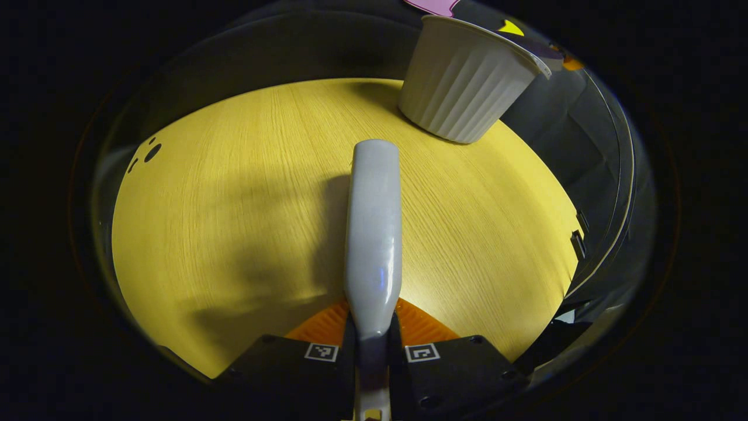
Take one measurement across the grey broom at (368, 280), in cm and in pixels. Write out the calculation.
Real size ≈ 3.2 cm
Edge pixels: (345, 280), (401, 280)
Size in the image = 401 - 345 = 56 px
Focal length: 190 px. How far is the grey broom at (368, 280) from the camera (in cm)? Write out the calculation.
Depth = focal length · real size / size in the image = 190 · 3.2 / 56 = 10.9 cm
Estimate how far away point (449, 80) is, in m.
0.151
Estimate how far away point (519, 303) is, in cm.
14.7
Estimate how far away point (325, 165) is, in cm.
17.7
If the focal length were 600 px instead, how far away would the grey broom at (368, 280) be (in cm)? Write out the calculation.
Depth = focal length · real size / size in the image = 600 · 3.2 / 56 = 34.3 cm
